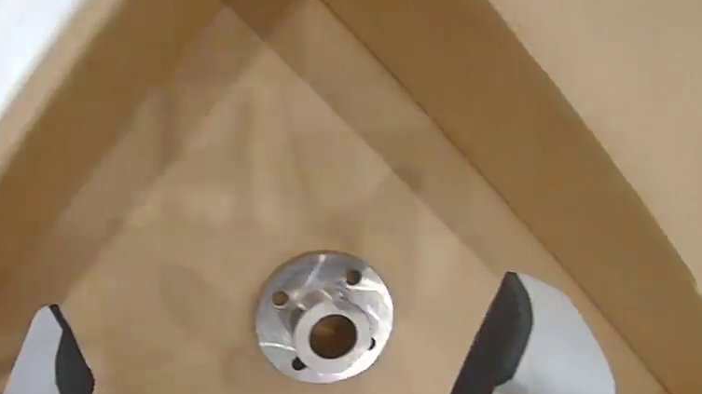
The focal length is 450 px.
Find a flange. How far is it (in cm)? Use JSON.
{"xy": [323, 311], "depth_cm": 18.6}
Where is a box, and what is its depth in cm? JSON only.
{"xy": [298, 61], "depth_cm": 17.0}
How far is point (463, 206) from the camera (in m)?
0.19
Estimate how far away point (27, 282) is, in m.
0.18
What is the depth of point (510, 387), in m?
0.08
